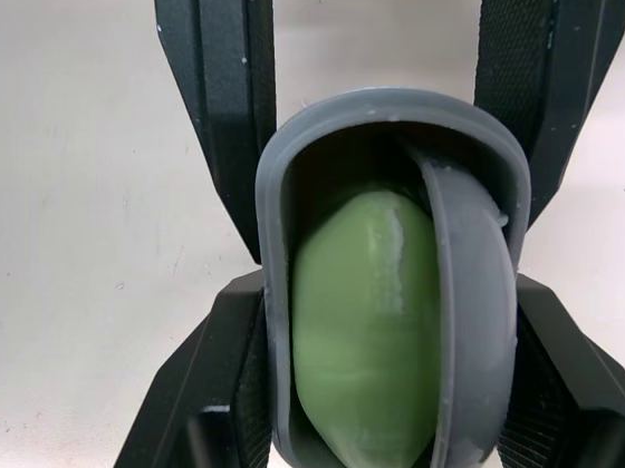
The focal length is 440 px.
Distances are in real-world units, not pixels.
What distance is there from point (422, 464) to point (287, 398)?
22 millimetres

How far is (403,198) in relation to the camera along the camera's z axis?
0.060 m

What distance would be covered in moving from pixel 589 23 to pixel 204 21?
5.6cm

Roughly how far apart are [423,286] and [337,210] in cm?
1.6

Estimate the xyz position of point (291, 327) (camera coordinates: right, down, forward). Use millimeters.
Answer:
(-3, 14, 64)

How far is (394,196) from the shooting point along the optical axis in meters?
0.060

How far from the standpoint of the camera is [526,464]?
0.206 feet

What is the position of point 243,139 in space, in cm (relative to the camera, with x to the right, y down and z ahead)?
(-1.0, -1.4, 6.6)

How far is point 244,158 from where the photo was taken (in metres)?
0.066

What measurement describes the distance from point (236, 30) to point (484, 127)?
1.52 inches

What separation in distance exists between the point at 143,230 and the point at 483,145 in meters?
0.099

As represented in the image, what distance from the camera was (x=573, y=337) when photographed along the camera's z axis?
2.44 inches

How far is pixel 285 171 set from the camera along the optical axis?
0.062 m

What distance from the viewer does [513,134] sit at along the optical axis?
0.068 m

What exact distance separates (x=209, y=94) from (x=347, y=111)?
21 mm

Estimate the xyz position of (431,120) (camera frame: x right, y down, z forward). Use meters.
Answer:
(0.016, -0.016, 0.060)

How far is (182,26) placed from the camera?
0.203 feet

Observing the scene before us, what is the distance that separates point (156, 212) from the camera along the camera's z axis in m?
0.129
